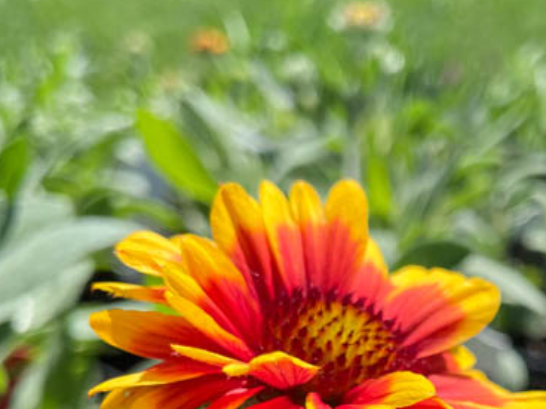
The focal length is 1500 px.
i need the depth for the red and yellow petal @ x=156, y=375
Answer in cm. 23.6 cm
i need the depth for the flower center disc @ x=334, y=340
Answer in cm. 26.3 cm
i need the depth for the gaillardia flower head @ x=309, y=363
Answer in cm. 25.0 cm
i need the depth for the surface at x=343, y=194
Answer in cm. 27.9 cm
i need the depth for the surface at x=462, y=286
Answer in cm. 28.2 cm
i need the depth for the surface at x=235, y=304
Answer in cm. 25.6 cm
